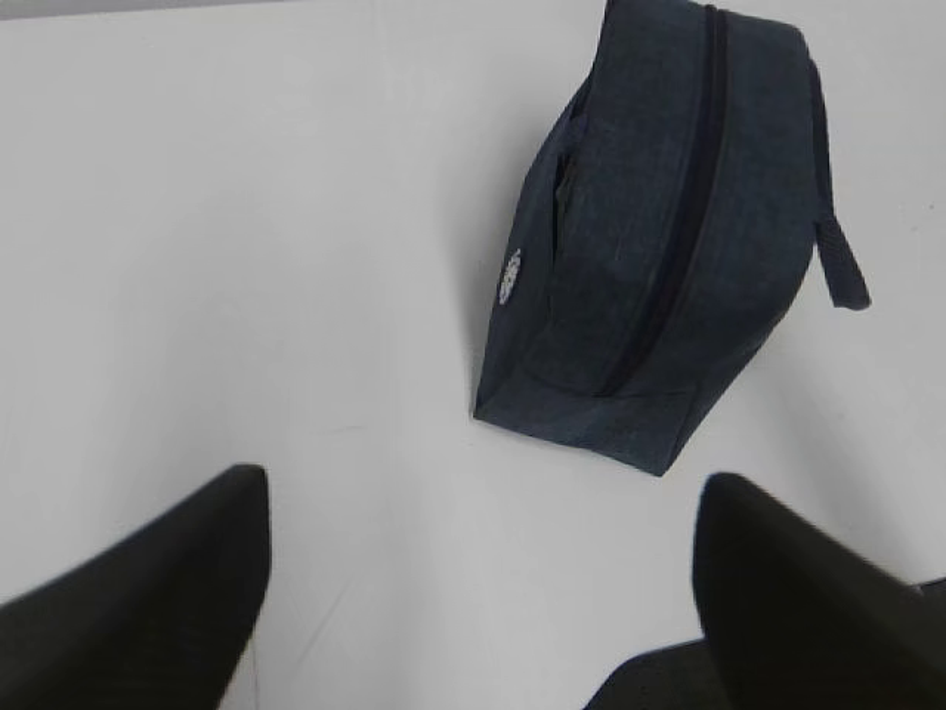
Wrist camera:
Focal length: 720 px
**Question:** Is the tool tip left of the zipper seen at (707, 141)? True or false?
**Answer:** True.

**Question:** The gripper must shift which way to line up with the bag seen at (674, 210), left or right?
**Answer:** right

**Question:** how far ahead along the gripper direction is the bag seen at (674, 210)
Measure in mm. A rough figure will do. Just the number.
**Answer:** 211

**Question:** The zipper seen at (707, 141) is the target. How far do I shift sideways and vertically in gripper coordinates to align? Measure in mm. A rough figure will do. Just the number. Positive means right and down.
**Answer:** [99, -35]

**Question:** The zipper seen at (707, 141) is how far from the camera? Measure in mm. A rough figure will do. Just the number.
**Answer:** 321

